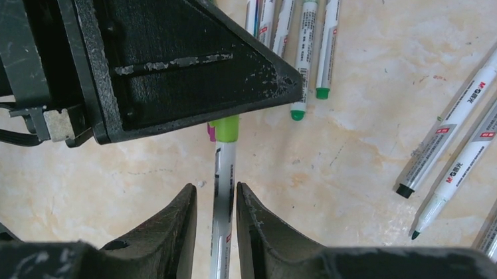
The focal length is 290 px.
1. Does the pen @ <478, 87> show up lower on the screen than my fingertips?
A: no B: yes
A
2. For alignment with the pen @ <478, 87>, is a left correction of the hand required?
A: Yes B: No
B
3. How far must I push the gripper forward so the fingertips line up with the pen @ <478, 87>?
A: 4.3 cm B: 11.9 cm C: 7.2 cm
C
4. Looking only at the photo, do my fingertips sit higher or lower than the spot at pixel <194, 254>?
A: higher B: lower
A
